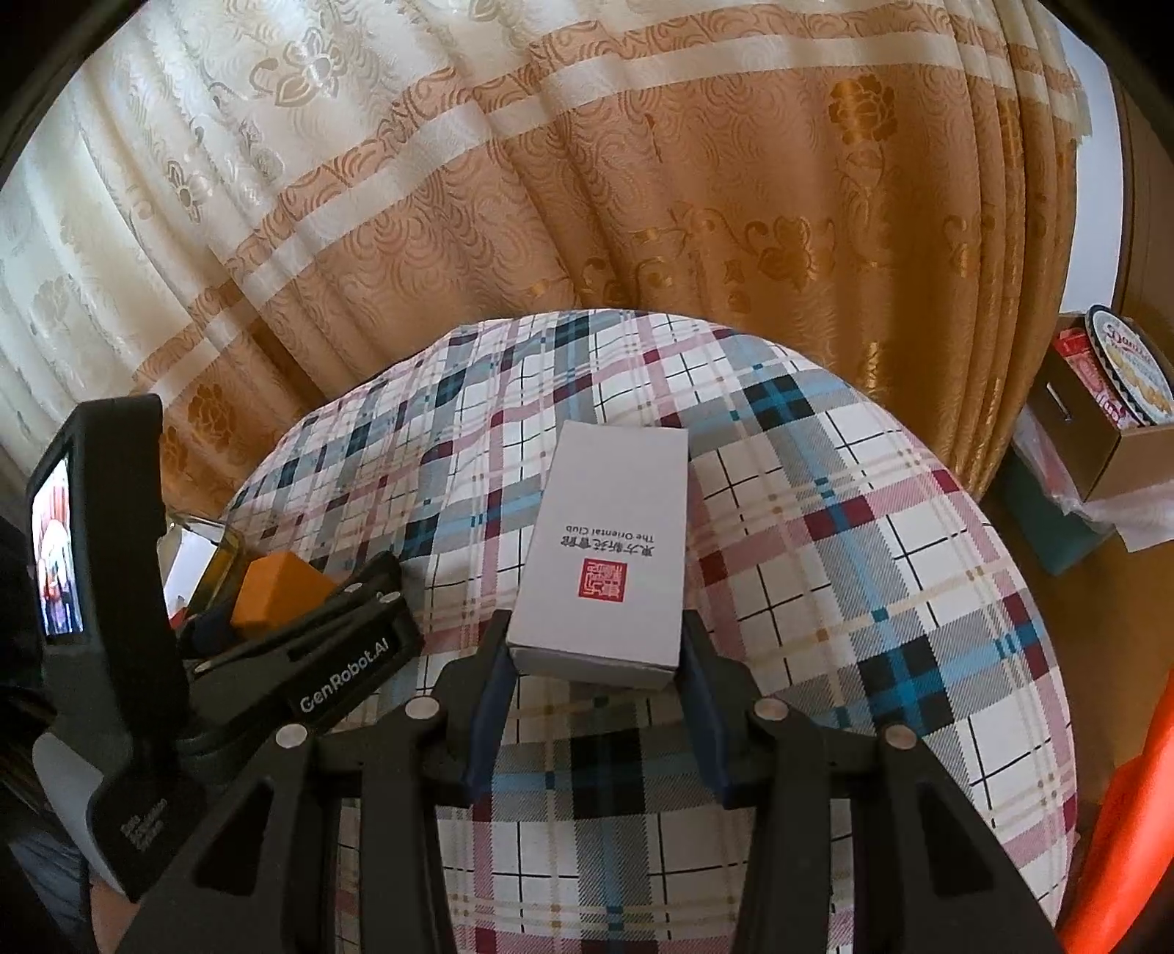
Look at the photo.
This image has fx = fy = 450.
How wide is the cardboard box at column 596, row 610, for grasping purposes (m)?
~0.040 m
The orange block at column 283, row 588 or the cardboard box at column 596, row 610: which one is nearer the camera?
the cardboard box
